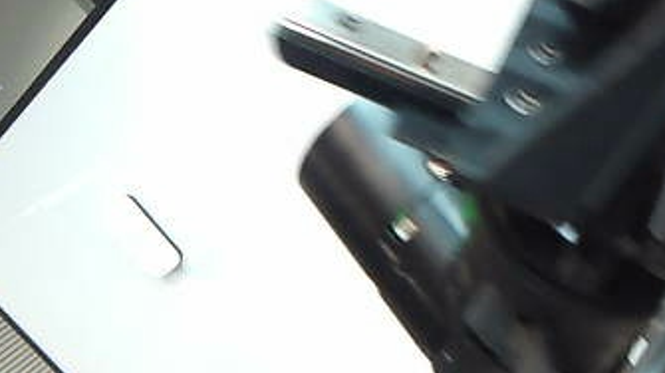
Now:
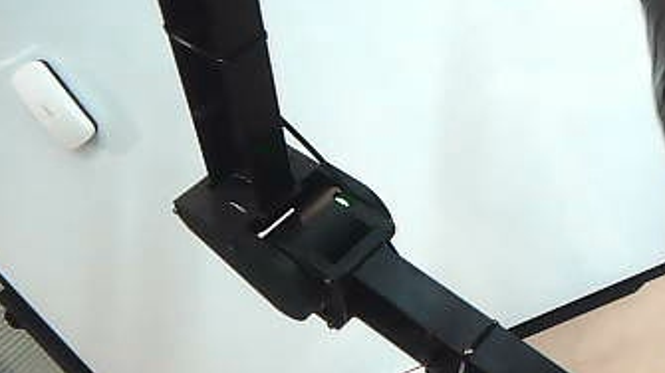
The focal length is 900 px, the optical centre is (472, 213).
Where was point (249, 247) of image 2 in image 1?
moved
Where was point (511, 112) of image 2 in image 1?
hidden
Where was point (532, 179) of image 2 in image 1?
hidden
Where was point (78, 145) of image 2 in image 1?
[163, 272]
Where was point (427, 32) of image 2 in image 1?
hidden
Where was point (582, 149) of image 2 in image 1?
hidden
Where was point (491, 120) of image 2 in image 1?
hidden
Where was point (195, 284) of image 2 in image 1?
out of view
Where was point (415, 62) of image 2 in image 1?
hidden
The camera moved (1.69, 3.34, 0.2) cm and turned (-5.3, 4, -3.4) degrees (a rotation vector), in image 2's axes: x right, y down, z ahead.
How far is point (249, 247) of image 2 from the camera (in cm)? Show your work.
In image 1: it moved, so can't triangulate
Depth: about 54.4 cm
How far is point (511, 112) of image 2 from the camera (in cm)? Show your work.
In image 1: hidden, so can't triangulate
Depth: about 105.9 cm
